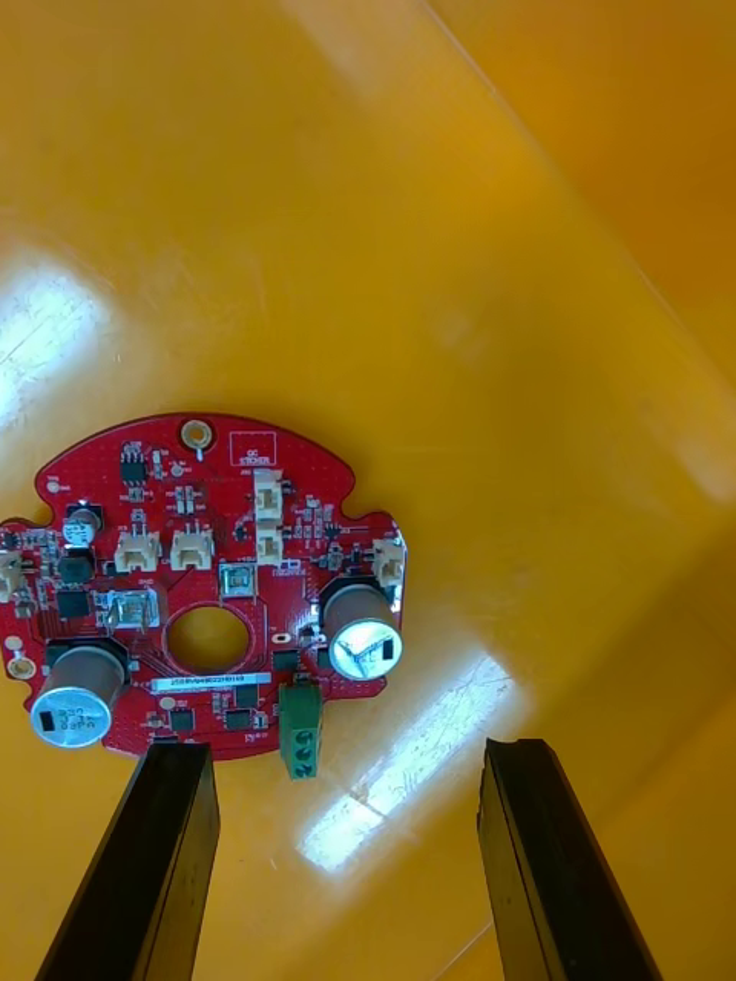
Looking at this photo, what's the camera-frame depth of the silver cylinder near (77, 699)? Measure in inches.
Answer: 4.8 inches
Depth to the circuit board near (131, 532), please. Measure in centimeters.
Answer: 12.8 centimeters
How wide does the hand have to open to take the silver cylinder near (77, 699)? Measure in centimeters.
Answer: 1.5 centimeters
